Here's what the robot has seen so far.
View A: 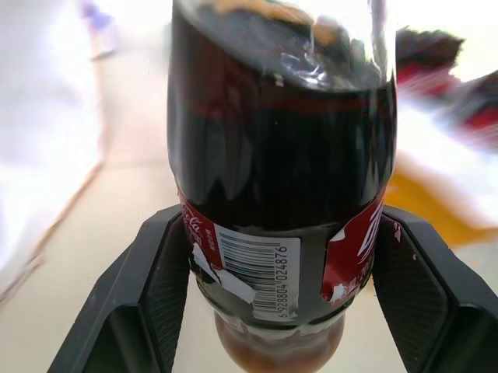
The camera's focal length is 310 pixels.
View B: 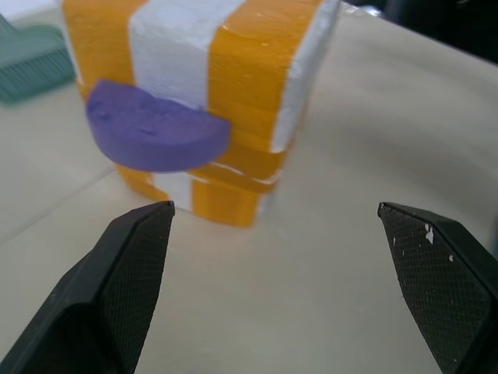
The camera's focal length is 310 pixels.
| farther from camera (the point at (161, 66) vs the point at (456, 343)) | the point at (161, 66) |
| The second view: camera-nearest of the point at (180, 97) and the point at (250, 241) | the point at (180, 97) |
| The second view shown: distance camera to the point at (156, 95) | 20.2 centimeters |
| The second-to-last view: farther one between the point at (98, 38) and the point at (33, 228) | the point at (98, 38) |
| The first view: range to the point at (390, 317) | 7.6 centimeters |
